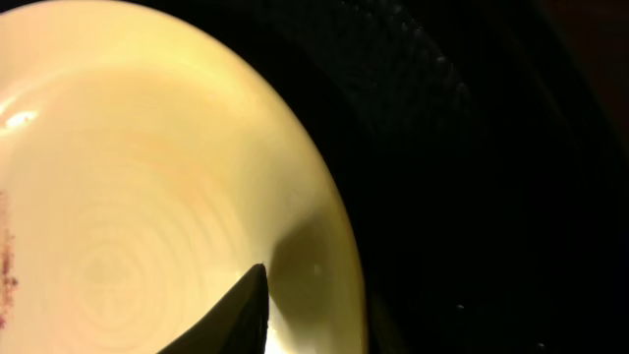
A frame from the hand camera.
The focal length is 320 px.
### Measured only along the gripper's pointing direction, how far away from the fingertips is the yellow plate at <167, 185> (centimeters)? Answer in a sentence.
Projected onto the approach axis, the distance from the fingertips to the yellow plate at <167, 185> comes to 2.6 cm.

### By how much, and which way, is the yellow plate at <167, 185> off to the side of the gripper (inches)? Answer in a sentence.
In the left-right direction, the yellow plate at <167, 185> is displaced from the claw by 1.9 in left.

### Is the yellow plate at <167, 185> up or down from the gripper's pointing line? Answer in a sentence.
To aim directly at the yellow plate at <167, 185>, the end effector must shift, in its own frame, up.

